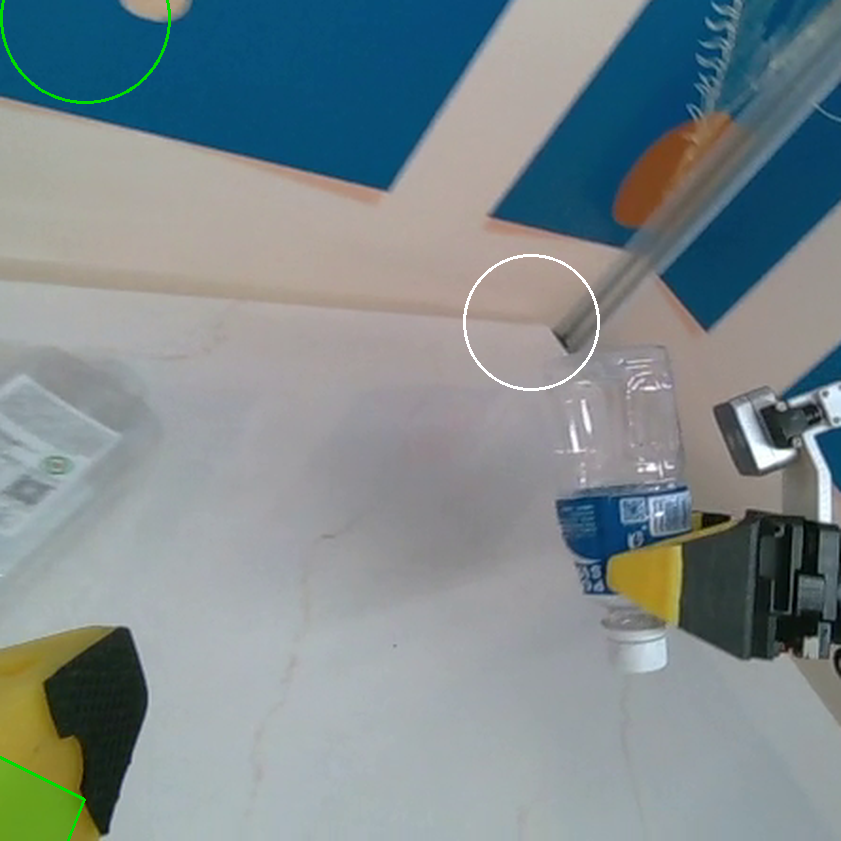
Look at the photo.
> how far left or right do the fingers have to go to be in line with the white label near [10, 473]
left by 9.1 in
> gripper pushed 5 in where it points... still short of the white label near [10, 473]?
yes
